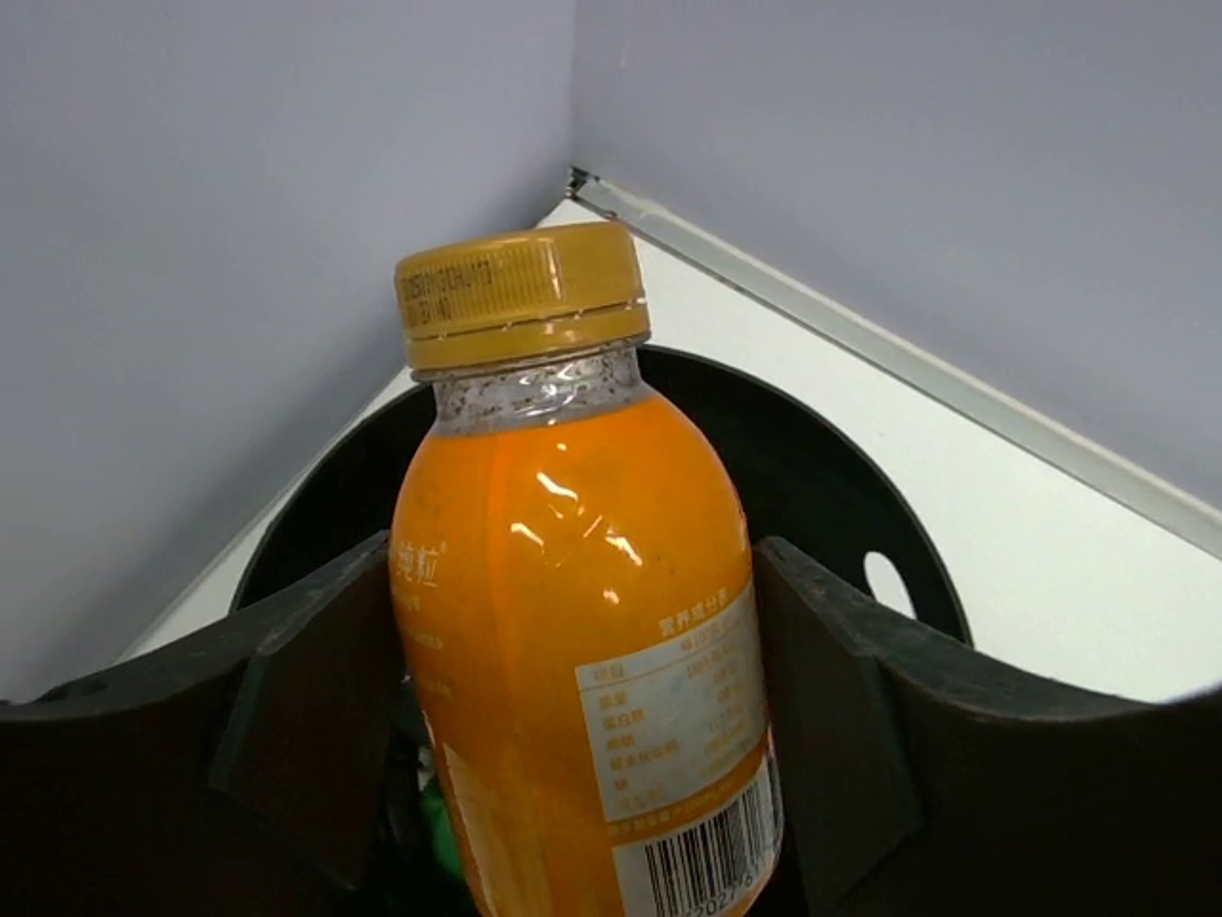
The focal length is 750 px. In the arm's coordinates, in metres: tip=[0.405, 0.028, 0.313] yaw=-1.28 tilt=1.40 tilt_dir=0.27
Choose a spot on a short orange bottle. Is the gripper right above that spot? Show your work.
Short orange bottle: at (554, 631)
Where the gripper would land: (587, 550)
Error right in the image ≈ -0.007 m
Error up in the image ≈ -0.027 m
Image right, in the arm's axes = (cos(yaw), sin(yaw)) = (cos(-1.28), sin(-1.28)) = (0.287, -0.958)
Image up, in the arm's axes = (-sin(yaw), cos(yaw)) = (0.958, 0.287)
Move = error right × image right + error up × image up = -0.007 × (0.287, -0.958) + (-0.027) × (0.958, 0.287) = (-0.028, -0.001) m
New position = tip + move = (0.405, 0.028) + (-0.028, -0.001) = (0.377, 0.027) m
Length of the move = √((-0.028)² + (-0.001)²) = 0.028 m
Lined up (within 0.02 m)? 0.028 ≥ 0.02, so no
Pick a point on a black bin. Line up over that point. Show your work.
Black bin: at (841, 478)
Where the gripper would land: (587, 550)
Error right in the image ≈ 0.082 m
Error up in the image ≈ 0.051 m
Image right, in the arm's axes = (cos(yaw), sin(yaw)) = (cos(-1.28), sin(-1.28)) = (0.287, -0.958)
Image up, in the arm's axes = (-sin(yaw), cos(yaw)) = (0.958, 0.287)
Move = error right × image right + error up × image up = 0.082 × (0.287, -0.958) + 0.051 × (0.958, 0.287) = (0.072, -0.064) m
New position = tip + move = (0.405, 0.028) + (0.072, -0.064) = (0.477, -0.036) m
Length of the move = √(0.072² + (-0.064)²) = 0.096 m
Lined up to begin with (within 0.02 m)? 0.096 ≥ 0.02, so no
